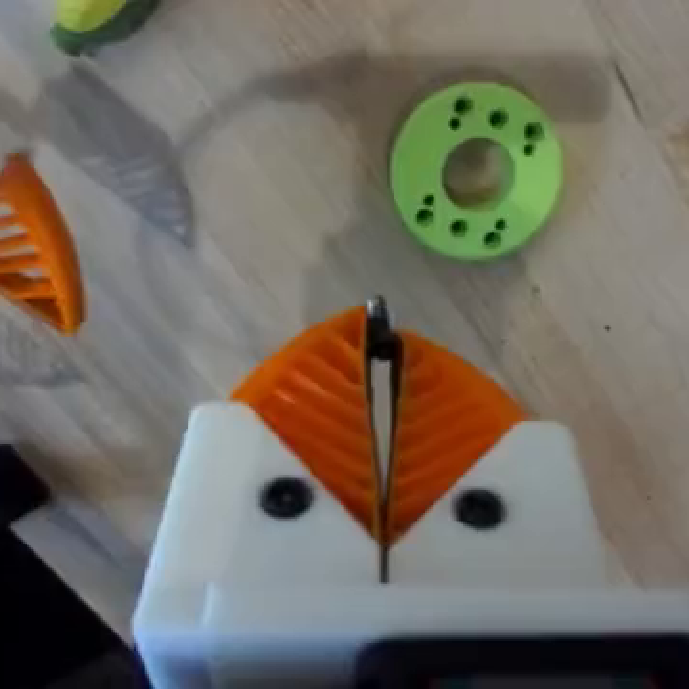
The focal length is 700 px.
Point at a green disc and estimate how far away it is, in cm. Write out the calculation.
Location: (473, 226)
Edges: (476, 83), (476, 259)
Span in the image = 259 − 83 = 176 px
Actual span ≈ 8.8 cm
Depth = focal length × actual span ÷ span in the image = 700 × 8.8 ÷ 176 = 35.0 cm
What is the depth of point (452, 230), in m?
0.374
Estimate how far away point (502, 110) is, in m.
0.348
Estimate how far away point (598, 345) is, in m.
0.411
